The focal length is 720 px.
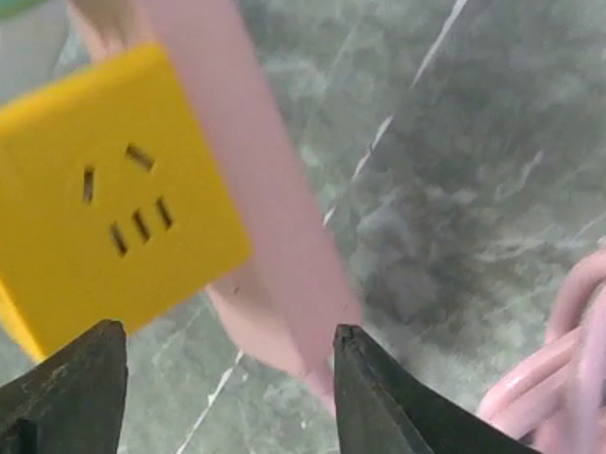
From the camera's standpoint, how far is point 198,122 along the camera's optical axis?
0.575ft

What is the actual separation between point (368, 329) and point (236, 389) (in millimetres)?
76

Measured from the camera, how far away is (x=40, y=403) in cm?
9.4

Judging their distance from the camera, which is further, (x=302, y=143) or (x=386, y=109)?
(x=302, y=143)

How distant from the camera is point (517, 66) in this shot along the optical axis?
22.3 centimetres

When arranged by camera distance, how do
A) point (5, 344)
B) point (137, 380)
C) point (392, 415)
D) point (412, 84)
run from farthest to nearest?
point (5, 344) → point (137, 380) → point (412, 84) → point (392, 415)

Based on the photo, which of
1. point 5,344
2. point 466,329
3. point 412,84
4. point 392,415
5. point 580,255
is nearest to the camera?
point 392,415

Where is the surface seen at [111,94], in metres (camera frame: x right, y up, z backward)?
(-0.044, 0.030, -0.160)

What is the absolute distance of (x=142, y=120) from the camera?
165 mm

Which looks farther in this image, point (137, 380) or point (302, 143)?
point (137, 380)

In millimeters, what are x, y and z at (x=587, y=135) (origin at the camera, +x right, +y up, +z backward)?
(79, 26, -207)

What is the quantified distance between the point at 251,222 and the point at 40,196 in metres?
0.056

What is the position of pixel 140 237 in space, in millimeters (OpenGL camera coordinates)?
(-39, -3, -167)

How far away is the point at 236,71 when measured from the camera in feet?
0.597

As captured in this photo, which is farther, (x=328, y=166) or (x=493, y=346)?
(x=328, y=166)

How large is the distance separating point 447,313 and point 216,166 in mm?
97

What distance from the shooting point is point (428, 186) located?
242 mm

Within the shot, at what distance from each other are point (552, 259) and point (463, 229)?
0.100ft

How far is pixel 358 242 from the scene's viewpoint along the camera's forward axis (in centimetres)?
26.0

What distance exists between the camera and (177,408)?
1.074ft

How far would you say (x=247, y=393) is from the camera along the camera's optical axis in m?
0.295

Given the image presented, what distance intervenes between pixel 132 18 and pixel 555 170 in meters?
0.126

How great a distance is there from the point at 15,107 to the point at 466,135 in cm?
14.1
